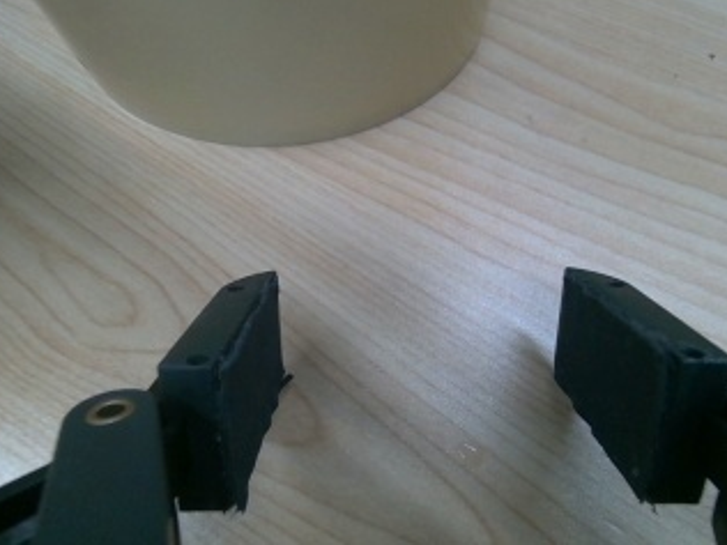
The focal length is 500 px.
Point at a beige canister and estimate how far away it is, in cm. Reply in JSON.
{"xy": [263, 54], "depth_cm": 11.0}
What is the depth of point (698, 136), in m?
0.14
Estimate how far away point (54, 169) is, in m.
0.13
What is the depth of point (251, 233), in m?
0.12
